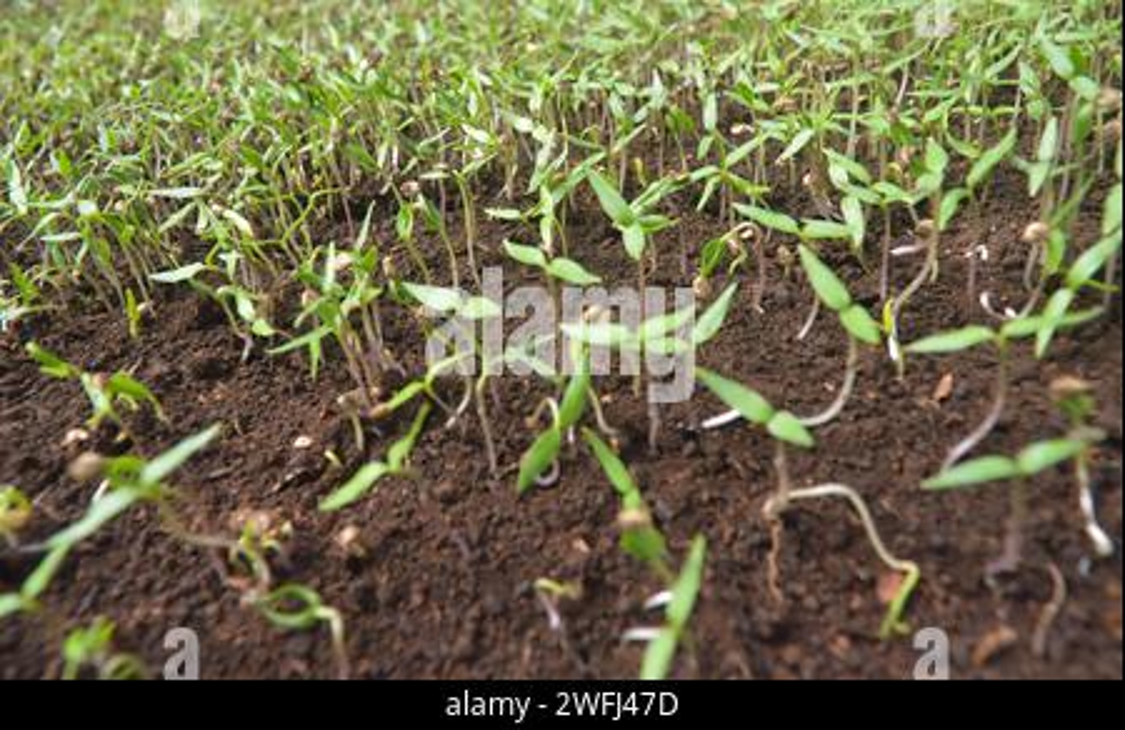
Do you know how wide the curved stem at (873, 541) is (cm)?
My estimate is 0.2cm.
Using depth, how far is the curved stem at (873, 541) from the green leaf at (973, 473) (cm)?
2.5cm or so.
